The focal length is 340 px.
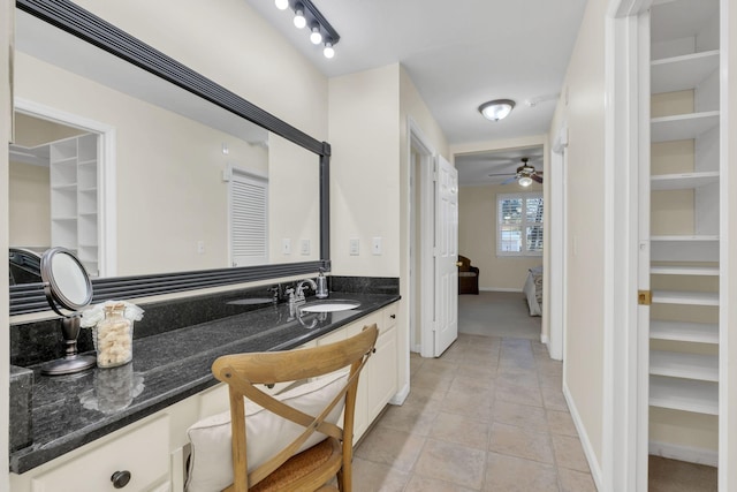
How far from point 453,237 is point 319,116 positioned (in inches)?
85.2

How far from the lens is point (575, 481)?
1691 millimetres

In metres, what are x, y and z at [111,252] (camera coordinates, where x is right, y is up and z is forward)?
(-0.94, -0.03, 1.25)

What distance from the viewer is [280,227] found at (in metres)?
2.20

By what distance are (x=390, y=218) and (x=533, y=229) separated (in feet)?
21.5

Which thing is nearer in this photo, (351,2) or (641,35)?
(641,35)

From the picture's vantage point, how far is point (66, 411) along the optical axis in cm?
74

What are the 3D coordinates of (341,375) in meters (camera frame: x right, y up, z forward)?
(-0.08, -0.39, 1.04)

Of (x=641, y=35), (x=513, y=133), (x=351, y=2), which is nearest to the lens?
(x=641, y=35)

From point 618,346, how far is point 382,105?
201cm

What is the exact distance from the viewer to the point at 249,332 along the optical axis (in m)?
1.42

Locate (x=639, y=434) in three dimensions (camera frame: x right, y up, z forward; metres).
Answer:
(1.12, -0.78, 1.42)

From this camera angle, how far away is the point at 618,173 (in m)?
1.42

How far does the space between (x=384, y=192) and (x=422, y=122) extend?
1.04m

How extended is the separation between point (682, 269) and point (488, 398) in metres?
1.58

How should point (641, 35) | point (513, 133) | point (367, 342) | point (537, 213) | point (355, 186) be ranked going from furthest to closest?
point (537, 213), point (513, 133), point (355, 186), point (641, 35), point (367, 342)

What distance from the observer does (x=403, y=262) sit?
2553 mm

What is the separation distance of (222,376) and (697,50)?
249cm

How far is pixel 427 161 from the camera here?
3475mm

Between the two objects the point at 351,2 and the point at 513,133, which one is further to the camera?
the point at 513,133

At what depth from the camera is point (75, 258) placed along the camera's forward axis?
41.9 inches

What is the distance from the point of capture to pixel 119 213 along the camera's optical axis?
4.19ft

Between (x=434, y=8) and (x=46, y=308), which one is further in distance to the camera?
(x=434, y=8)
